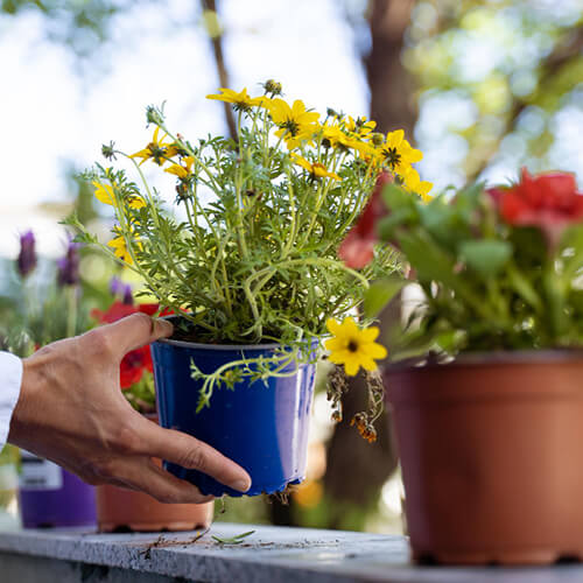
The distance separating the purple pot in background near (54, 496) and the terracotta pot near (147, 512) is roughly 17 centimetres.
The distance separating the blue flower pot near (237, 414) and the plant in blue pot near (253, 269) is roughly 10 centimetres.
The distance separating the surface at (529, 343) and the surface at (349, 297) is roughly 18 centimetres.
